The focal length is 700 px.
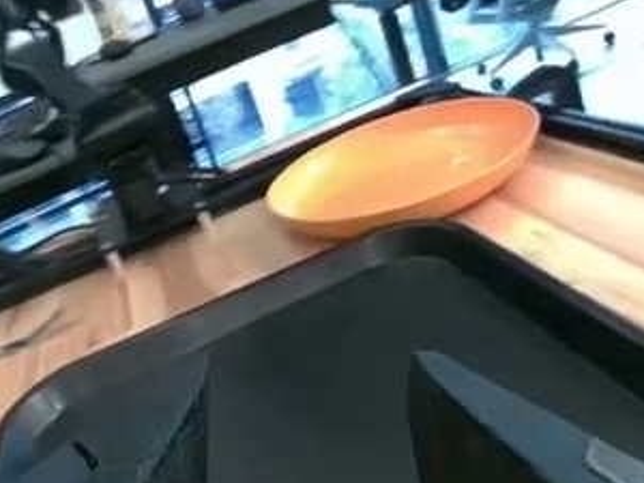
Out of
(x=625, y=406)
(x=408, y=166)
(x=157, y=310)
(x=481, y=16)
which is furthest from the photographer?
(x=481, y=16)

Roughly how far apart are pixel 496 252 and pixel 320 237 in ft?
0.640

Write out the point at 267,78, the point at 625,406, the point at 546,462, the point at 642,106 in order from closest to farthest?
the point at 546,462 → the point at 625,406 → the point at 642,106 → the point at 267,78

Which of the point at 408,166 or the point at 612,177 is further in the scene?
the point at 408,166

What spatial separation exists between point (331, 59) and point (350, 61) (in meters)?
0.091

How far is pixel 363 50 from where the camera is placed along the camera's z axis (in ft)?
10.402

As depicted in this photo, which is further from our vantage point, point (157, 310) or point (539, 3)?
point (539, 3)

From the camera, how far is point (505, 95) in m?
0.697

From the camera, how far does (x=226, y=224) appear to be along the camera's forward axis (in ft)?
2.397

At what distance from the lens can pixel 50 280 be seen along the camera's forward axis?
0.730 m

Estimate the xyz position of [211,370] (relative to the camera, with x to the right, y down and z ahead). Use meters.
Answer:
(-0.077, 0.089, 0.476)

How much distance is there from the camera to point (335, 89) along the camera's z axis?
3291 mm

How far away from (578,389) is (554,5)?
3.646 m

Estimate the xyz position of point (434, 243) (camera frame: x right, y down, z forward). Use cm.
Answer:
(8.0, 0.2, 51.7)

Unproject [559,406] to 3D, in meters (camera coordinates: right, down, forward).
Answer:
(0.113, 0.080, 0.347)

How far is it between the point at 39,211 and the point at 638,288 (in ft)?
2.846

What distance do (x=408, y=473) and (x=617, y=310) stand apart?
15.7 centimetres

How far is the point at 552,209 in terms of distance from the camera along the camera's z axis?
0.532 m

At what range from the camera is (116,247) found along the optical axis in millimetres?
722

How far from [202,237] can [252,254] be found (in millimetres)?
103

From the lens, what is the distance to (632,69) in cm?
340.2

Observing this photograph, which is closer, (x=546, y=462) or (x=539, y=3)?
(x=546, y=462)

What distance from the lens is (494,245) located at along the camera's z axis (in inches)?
18.29
